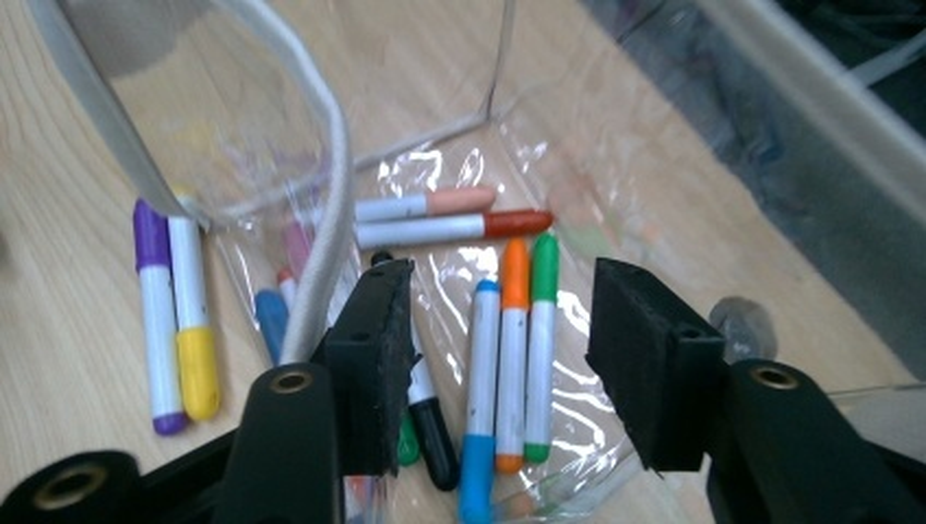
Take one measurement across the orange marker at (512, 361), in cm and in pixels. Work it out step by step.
True size: about 13.2 cm
Endpoints: (509, 472), (517, 239)
Size in the image = sqrt((517 - 509)^2 + (472 - 239)^2) = 233 px
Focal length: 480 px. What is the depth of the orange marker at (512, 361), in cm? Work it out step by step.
Distance = focal length * true size / size in the image = 480 * 13.2 / 233 = 27.2 cm
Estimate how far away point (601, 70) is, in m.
0.375
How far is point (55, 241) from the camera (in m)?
0.268
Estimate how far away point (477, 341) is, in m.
0.270
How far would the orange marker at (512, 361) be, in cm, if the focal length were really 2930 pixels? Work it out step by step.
Distance = focal length * true size / size in the image = 2930 * 13.2 / 233 = 166.0 cm
